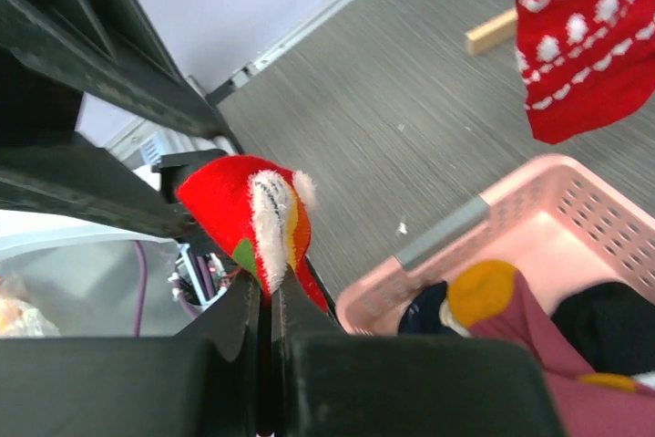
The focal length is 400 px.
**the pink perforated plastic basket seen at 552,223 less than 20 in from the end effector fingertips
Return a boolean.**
true

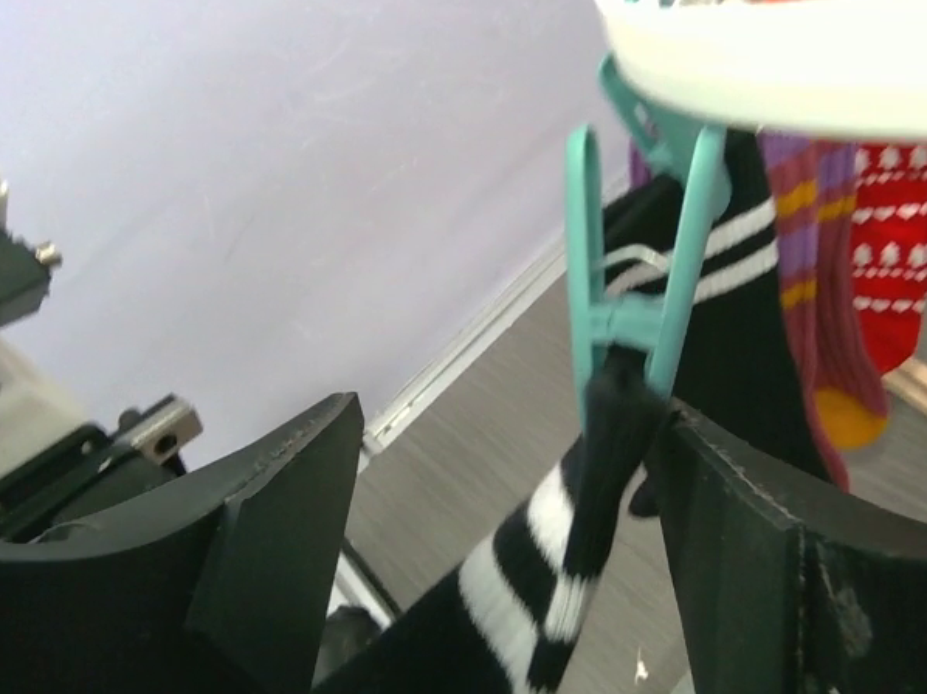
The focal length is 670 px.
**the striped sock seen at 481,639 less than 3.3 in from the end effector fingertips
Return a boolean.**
true

